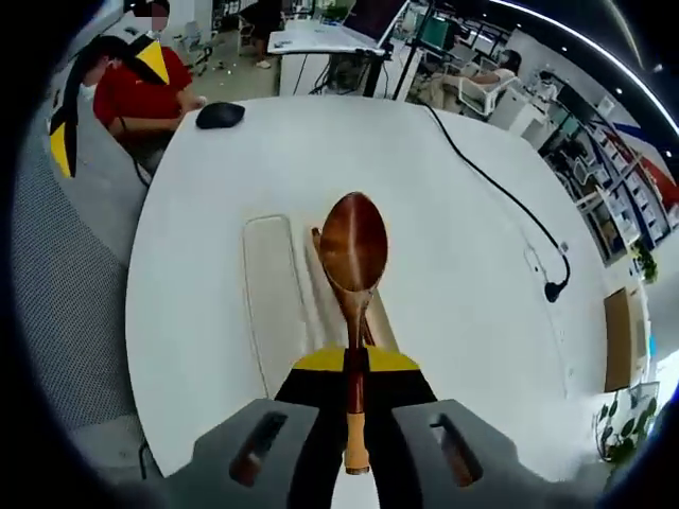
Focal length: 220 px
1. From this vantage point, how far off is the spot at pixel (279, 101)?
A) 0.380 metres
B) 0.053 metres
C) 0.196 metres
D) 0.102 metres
A)
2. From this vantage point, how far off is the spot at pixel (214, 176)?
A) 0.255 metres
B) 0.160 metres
A)
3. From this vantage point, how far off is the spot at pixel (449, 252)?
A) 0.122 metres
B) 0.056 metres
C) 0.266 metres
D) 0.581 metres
C)
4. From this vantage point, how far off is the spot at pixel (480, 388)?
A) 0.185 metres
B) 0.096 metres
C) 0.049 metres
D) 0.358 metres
A)
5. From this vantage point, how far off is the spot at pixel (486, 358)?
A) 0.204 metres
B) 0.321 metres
A)
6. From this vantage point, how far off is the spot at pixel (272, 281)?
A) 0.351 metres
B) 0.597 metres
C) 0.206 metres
C)
